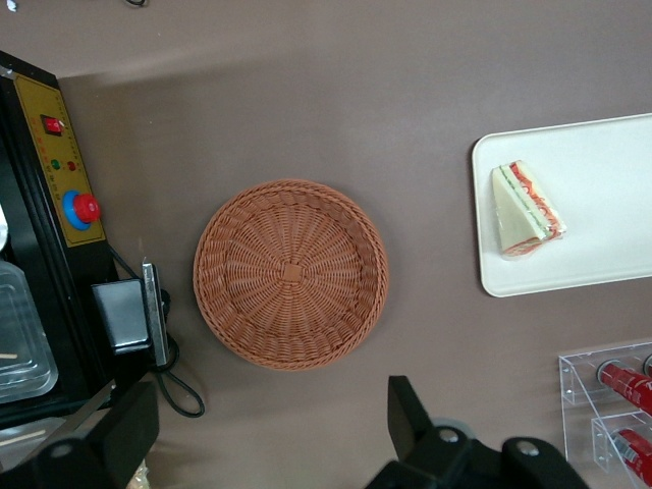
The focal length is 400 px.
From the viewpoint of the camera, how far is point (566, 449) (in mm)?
712

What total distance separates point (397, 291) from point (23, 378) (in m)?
0.564

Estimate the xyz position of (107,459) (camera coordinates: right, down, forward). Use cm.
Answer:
(-5.7, 5.4, 10.1)

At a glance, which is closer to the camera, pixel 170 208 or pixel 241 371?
pixel 170 208

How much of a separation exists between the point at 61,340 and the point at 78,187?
0.219m

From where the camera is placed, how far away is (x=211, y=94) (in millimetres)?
606

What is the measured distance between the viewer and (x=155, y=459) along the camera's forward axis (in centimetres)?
69.5

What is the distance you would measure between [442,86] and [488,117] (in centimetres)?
8.9

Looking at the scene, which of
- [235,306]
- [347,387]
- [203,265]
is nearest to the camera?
[203,265]

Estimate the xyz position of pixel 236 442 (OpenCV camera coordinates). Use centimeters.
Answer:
(-16.2, 34.0, 69.4)

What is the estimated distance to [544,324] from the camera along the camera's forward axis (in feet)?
2.221

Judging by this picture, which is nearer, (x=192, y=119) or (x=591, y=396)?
(x=192, y=119)

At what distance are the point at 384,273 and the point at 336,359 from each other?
0.154m

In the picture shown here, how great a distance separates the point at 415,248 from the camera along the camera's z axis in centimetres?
65.1

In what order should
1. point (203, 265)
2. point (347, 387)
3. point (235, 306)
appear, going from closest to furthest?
point (203, 265), point (235, 306), point (347, 387)

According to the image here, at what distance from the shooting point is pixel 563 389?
0.695 meters

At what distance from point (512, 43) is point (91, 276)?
72.7 cm

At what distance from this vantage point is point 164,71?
0.599 m

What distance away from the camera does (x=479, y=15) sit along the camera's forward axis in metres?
0.600

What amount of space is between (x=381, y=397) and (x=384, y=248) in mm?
264

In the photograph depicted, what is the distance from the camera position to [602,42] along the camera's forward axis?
61.0 centimetres

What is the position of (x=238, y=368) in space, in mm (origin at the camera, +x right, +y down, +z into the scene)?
(-154, 202, 673)

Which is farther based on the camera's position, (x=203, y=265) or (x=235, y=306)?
(x=235, y=306)
